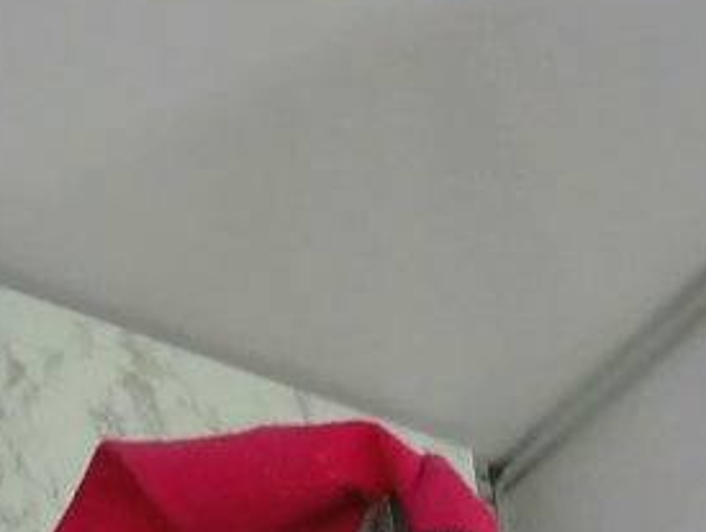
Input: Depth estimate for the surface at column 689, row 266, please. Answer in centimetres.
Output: 87.1 cm
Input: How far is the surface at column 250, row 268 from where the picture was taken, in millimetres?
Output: 856 mm
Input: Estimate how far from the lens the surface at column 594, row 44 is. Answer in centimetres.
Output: 72.9 cm
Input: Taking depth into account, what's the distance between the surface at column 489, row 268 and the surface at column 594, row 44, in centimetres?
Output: 21.8 cm
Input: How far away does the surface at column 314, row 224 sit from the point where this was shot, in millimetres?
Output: 827 mm
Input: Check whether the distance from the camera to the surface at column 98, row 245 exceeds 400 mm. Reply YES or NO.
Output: YES
